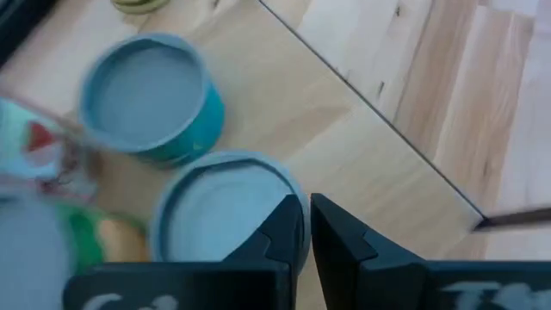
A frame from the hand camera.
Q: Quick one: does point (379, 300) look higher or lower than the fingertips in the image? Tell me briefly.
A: Point (379, 300) is lower in the image.
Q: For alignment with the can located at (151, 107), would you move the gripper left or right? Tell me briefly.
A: Left!
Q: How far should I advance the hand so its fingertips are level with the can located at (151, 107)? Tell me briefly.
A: 44 millimetres ahead.
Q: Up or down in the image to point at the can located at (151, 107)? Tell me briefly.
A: Move the hand up.
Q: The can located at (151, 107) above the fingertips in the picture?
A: Yes.
